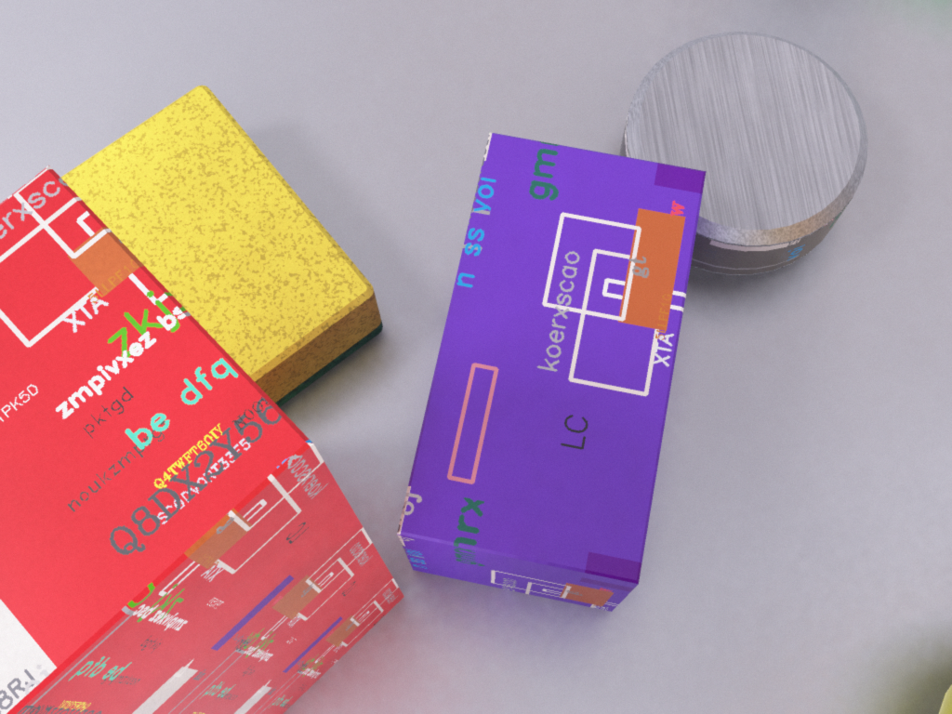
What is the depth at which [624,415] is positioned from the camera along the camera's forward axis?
0.34 meters

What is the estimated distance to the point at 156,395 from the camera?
0.626ft

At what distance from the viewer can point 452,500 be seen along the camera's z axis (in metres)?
0.33

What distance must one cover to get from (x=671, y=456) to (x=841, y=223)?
0.11 m

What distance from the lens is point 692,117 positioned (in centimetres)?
41.0

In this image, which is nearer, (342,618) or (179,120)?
(342,618)

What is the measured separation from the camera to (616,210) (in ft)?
1.16

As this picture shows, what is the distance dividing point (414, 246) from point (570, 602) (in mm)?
142

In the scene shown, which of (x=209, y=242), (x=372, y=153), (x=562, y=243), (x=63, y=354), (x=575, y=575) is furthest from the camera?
(x=372, y=153)

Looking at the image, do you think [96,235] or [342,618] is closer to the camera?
[96,235]

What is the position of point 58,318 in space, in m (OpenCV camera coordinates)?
(-0.070, -0.006, 0.195)

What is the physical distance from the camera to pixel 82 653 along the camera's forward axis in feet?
0.59

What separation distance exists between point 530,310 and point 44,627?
193 mm

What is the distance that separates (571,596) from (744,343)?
0.12 metres

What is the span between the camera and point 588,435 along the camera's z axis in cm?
33.3

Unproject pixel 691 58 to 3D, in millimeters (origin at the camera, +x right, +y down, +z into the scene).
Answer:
(77, -107, 417)

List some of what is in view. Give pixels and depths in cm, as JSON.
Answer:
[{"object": "can", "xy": [752, 145], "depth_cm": 40.6}, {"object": "box", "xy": [554, 374], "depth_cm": 33.9}]

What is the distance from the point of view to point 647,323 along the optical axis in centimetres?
34.3
